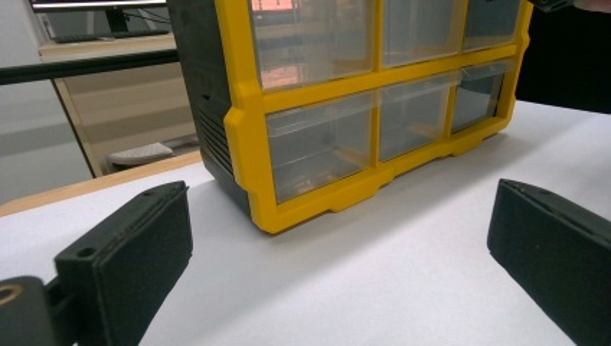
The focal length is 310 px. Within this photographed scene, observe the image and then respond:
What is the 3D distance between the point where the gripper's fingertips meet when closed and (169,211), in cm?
5.6

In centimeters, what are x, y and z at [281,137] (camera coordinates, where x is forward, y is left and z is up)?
(25.2, 2.0, 2.9)

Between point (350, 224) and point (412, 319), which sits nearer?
point (412, 319)

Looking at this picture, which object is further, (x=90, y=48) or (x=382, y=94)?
(x=90, y=48)

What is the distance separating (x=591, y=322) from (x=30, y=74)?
44.69 inches

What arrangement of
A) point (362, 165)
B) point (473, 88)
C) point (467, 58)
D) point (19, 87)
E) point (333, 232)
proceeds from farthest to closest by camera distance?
point (19, 87)
point (473, 88)
point (467, 58)
point (362, 165)
point (333, 232)

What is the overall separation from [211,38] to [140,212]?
184 mm

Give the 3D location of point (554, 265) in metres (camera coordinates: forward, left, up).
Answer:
(0.070, -0.056, -0.021)

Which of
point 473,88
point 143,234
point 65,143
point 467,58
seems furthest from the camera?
point 65,143

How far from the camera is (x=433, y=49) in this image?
31.5cm

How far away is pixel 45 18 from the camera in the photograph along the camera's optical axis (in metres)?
1.60

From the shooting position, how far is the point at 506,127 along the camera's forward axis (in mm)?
464

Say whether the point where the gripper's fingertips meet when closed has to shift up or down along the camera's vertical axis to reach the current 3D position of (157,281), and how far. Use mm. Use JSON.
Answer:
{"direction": "down", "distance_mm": 19}

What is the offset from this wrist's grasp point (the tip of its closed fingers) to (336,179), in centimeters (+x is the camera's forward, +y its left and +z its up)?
(18.8, -2.0, 0.2)

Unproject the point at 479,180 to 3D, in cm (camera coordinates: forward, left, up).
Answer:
(33.3, -18.5, -0.8)

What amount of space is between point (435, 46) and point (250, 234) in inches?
10.23

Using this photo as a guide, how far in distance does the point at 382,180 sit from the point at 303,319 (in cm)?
16.9

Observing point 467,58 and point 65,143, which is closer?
point 467,58

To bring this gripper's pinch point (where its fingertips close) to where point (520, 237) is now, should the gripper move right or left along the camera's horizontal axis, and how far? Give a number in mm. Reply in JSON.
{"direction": "right", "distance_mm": 45}

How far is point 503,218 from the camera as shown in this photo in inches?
3.31

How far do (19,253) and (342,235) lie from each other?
0.28 meters

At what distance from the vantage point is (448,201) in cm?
30.2

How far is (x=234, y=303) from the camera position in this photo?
0.21 m

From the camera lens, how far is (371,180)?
0.31 meters

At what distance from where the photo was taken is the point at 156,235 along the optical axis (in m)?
0.07

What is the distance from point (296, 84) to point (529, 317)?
0.22m

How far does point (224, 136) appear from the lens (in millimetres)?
261
